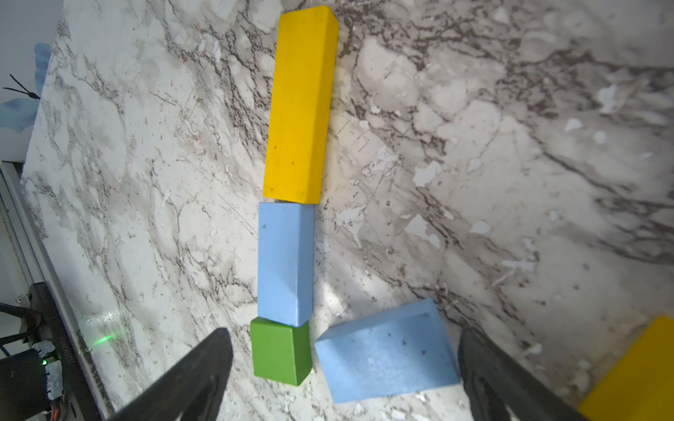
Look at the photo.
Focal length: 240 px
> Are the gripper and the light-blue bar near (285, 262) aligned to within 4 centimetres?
yes
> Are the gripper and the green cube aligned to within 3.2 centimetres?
no
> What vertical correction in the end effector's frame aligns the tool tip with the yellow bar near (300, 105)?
You'd move 7.8 centimetres up.
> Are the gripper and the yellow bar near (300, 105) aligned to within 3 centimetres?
no
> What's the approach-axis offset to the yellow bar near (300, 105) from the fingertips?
I'd say 6.6 centimetres.
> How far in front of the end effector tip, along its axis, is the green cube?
2.0 centimetres.
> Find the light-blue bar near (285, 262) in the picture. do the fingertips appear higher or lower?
The fingertips are lower in the picture.
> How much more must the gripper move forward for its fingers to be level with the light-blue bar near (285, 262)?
3.8 centimetres ahead.
